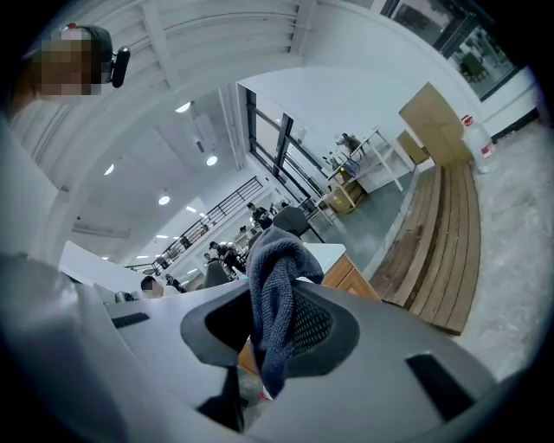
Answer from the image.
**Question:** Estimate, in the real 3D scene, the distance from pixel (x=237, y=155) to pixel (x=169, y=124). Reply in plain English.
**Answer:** The distance of pixel (x=237, y=155) from pixel (x=169, y=124) is about 353 cm.

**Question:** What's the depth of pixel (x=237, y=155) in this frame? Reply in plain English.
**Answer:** Relative to the camera, pixel (x=237, y=155) sits at a depth of 622 cm.

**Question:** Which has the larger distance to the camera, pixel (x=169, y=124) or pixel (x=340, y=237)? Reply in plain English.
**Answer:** When pixel (x=169, y=124) and pixel (x=340, y=237) are compared by camera distance, the farther is pixel (x=169, y=124).

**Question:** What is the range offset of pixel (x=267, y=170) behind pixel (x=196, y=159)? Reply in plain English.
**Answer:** The camera's distance to pixel (x=267, y=170) is greater than its distance to pixel (x=196, y=159) by 119 cm.

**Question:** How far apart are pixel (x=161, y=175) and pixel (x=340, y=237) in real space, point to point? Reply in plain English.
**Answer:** In the real scene, pixel (x=161, y=175) and pixel (x=340, y=237) are separated by 645 cm, point to point.

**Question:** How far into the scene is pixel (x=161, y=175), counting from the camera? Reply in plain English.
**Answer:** The distance between the lens and pixel (x=161, y=175) is 426 cm.

